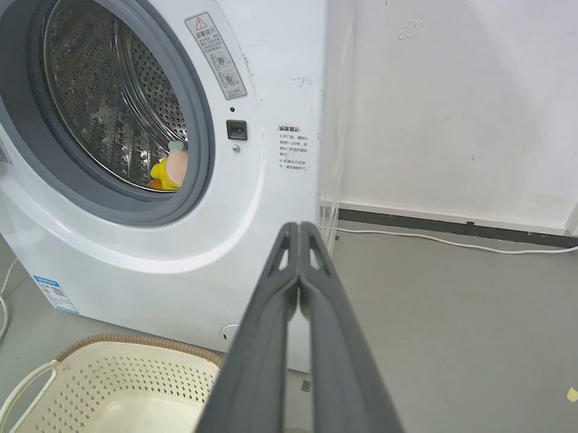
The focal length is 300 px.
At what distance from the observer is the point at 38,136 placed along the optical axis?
446 mm

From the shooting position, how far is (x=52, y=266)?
568mm

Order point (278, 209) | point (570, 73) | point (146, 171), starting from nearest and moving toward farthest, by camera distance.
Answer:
1. point (278, 209)
2. point (146, 171)
3. point (570, 73)

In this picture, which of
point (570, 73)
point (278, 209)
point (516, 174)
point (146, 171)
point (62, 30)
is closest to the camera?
point (278, 209)

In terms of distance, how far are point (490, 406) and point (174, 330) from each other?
24.05 inches

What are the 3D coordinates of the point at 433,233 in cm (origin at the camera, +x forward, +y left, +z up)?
(89.3, -44.2, -4.9)

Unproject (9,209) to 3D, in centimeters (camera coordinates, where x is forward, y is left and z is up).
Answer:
(49.7, 48.3, 1.2)

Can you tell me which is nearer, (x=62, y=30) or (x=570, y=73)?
(x=62, y=30)

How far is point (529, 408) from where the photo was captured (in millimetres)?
515

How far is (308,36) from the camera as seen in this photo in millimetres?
243

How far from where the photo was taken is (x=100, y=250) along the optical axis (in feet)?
1.684

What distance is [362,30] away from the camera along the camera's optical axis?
0.673m

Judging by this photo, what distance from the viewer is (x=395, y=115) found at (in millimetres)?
756

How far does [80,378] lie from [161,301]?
0.174 metres

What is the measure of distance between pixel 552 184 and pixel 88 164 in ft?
3.537

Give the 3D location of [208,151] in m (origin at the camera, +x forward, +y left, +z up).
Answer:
(0.353, 0.097, 0.079)

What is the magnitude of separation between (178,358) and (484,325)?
64.4 centimetres

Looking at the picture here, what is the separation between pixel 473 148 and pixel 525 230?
302 mm

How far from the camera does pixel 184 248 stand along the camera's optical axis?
18.16 inches

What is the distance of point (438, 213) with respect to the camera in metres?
0.866

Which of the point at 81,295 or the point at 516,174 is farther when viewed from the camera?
the point at 516,174

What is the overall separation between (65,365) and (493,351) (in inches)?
31.47
